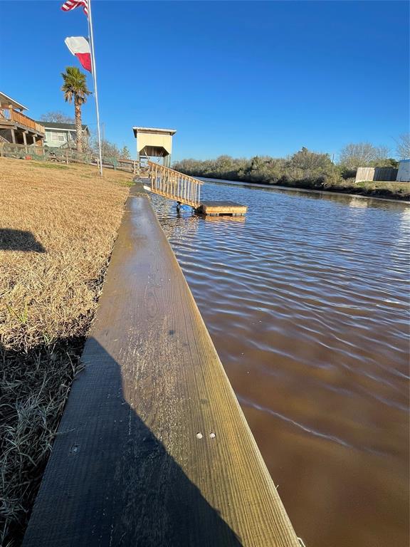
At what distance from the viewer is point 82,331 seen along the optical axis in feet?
7.02

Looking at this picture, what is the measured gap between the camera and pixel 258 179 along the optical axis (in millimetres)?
60094

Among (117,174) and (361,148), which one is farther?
(361,148)

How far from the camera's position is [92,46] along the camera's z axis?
1466 cm

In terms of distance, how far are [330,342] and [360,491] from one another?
1610 millimetres

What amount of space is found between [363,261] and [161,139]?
22902 millimetres

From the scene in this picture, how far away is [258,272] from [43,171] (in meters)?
16.8

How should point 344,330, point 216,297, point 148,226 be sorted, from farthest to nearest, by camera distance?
1. point 148,226
2. point 216,297
3. point 344,330

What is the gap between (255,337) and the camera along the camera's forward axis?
308 cm

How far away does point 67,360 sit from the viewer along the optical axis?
1.85 meters

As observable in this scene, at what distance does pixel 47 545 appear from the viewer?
833mm

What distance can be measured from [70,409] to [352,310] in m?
3.66

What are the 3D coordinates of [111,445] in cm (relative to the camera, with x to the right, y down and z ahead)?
(-37, 68, 115)

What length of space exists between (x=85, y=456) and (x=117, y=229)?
4.86 metres

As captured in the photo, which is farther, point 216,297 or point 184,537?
point 216,297

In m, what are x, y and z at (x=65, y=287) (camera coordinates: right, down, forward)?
(-1.31, 0.13, 2.71)

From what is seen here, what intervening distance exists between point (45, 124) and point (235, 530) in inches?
2474

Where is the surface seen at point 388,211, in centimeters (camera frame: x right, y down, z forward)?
(1187, -403, 1866)

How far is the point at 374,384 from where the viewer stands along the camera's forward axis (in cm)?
250

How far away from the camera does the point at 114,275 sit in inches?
122

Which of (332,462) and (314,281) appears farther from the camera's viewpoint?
(314,281)

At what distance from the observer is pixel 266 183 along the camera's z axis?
2258 inches

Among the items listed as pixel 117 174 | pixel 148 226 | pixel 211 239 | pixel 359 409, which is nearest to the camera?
pixel 359 409
